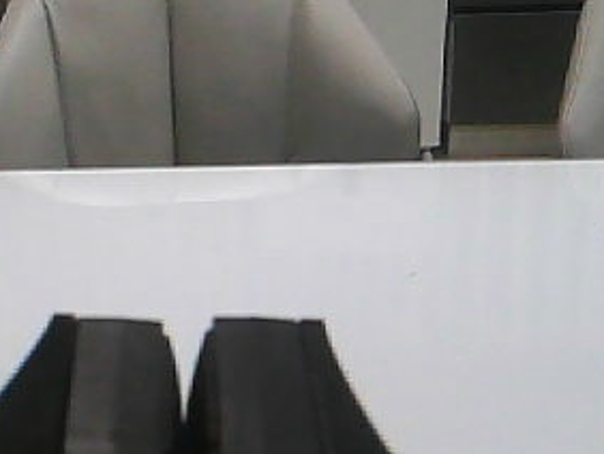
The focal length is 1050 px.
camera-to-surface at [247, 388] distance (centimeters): 9.8
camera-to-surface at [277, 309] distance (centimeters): 64.4
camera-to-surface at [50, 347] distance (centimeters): 10.2
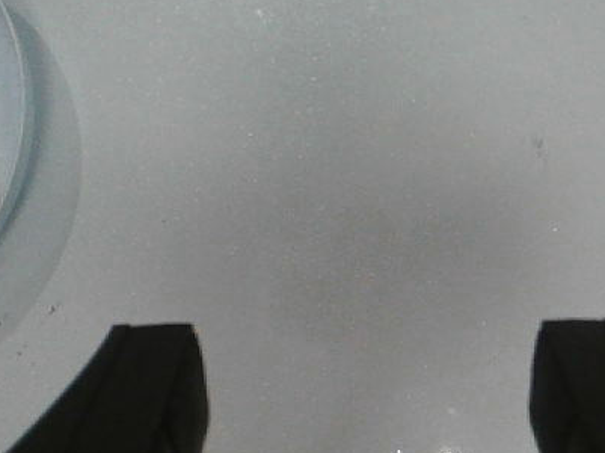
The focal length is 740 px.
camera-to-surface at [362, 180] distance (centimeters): 28.7
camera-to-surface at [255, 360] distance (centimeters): 28.9
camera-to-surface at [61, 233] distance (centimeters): 31.0
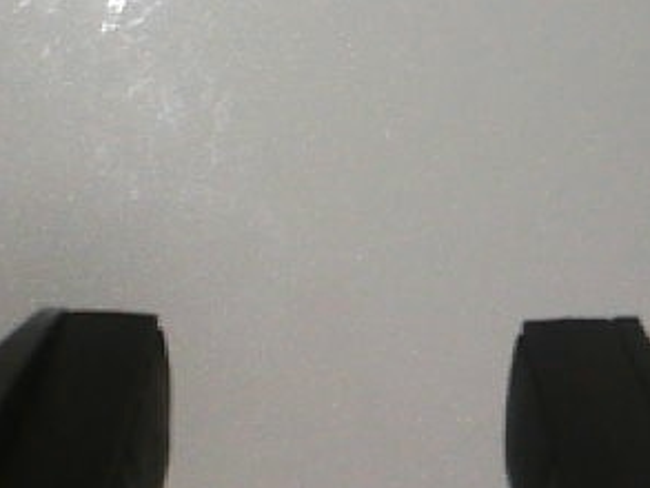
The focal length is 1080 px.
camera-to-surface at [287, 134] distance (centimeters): 29.6
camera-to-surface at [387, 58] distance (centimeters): 30.3
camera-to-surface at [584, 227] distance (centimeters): 29.4
